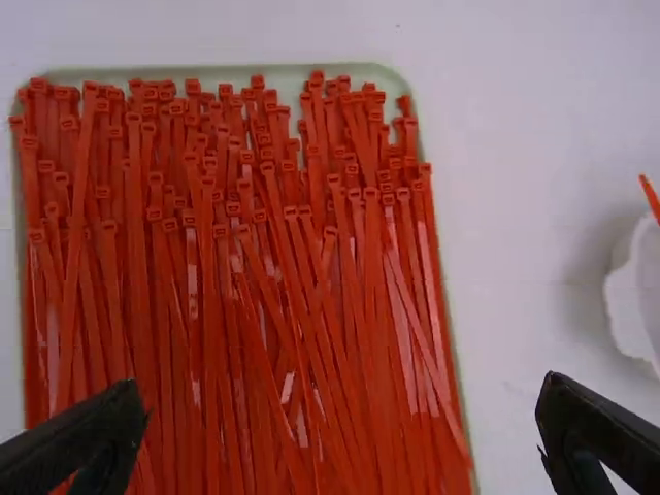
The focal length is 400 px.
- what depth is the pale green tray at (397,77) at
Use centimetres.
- 29.8cm.
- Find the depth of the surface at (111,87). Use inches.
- 10.1in.
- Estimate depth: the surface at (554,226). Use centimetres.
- 31.3cm.
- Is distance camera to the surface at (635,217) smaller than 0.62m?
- Yes.
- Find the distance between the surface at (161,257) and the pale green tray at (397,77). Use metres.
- 0.208m.
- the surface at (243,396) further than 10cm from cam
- Yes.
